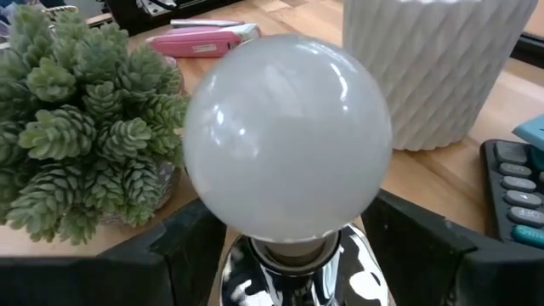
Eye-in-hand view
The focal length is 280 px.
Going from the lightbulb located at <287, 135> to the potted succulent located at <81, 127>, what are the camera-frame left/right, up/down and forward/back distances?
[A] right: 0.092 m; up: 0.008 m; forward: 0.066 m [B] left: 0.092 m; up: 0.008 m; forward: 0.066 m
B

What depth direction, closer to the camera or farther from it, takes the ribbed white cup located at <438, 59> to the lightbulb located at <287, 135>?
[A] closer [B] farther
A

Relative to the lightbulb located at <287, 135>, tell me if the ribbed white cup located at <438, 59> is right or left in the image.
[A] left [B] right
B

Using the potted succulent located at <81, 127> as the origin, is the ribbed white cup located at <438, 59> up or down along the image's vertical axis?
[A] up [B] down
A

